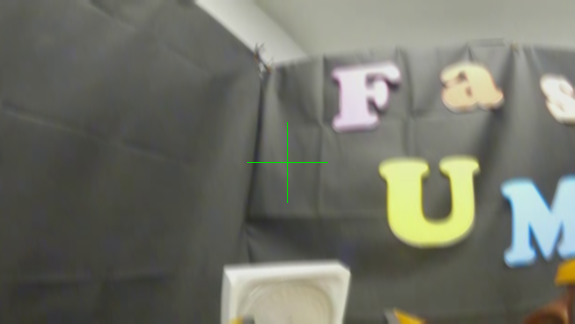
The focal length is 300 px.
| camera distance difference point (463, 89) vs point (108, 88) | 28.7 cm |
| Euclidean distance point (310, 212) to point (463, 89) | 83.7 cm |
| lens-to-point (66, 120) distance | 59.1 cm |
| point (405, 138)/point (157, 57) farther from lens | point (405, 138) |
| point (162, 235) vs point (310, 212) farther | point (310, 212) |
